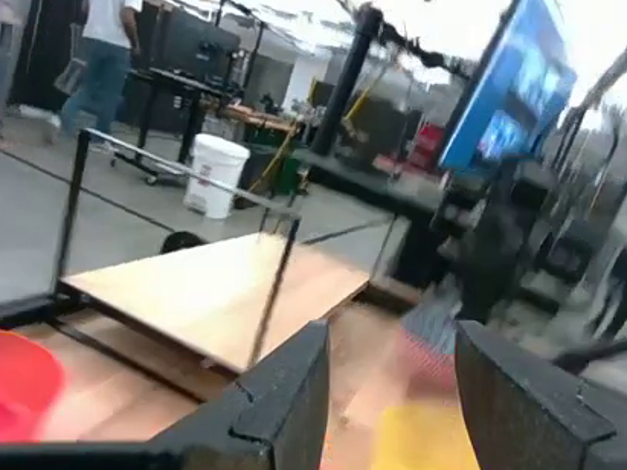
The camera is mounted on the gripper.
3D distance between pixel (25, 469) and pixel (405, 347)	66 centimeters.
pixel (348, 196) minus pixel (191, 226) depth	-270 centimeters.
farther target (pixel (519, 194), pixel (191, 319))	Pixel (519, 194).
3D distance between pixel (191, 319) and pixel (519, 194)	40 centimeters.
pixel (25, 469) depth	4 centimeters.
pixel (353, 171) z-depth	125 centimeters.
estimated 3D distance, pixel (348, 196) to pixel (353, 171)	7 centimeters.
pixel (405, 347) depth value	66 centimeters.
